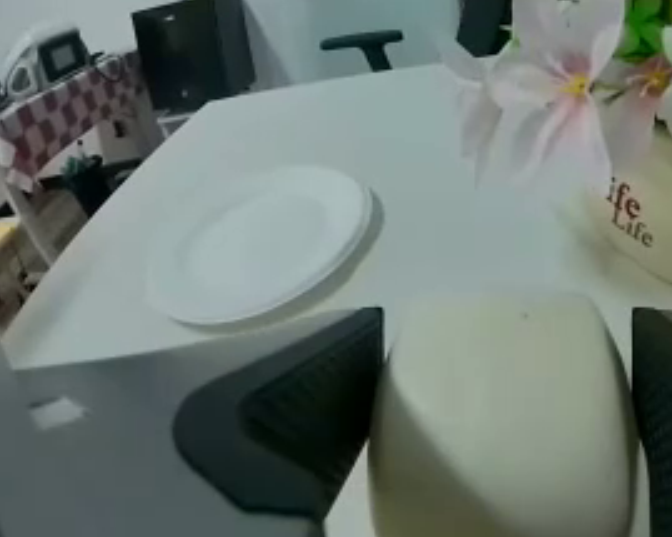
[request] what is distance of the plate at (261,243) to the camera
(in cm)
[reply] It's 27.3 cm away.
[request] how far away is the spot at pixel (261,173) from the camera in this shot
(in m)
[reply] About 0.344 m from the camera.
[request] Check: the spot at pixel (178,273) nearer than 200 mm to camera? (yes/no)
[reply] No.
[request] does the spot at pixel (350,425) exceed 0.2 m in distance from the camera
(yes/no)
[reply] No.
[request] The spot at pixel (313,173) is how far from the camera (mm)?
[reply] It's about 319 mm away.
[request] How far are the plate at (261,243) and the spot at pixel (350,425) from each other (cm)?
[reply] 19.2 cm
